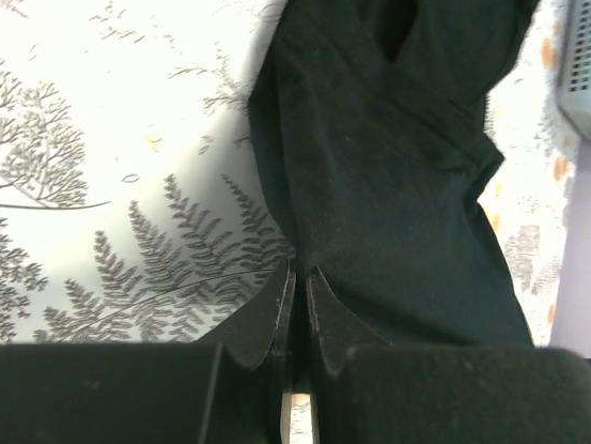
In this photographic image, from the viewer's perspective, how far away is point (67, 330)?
0.160 metres

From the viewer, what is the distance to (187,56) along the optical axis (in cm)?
18.2

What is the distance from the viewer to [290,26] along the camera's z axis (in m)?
0.215

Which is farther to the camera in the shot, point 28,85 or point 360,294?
point 360,294

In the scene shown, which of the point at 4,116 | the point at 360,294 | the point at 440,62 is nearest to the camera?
the point at 4,116

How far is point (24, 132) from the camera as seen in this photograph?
143mm

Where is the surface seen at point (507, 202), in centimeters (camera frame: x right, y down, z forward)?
(24.5, -2.2, 47.8)

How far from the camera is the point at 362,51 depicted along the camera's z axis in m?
0.248

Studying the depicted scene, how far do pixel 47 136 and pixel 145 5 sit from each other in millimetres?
65

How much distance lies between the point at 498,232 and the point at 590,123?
0.269 meters

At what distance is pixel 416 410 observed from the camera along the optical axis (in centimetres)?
3.2

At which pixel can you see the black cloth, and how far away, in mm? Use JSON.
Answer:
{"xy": [395, 173], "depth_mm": 275}

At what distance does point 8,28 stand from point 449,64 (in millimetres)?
288

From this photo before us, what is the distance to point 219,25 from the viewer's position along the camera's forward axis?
19.1 cm

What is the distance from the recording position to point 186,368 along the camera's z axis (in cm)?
3.8

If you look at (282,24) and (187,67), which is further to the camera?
(282,24)

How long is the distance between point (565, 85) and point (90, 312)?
0.630m

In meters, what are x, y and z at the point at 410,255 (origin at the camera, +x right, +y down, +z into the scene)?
(0.078, 0.022, 0.281)
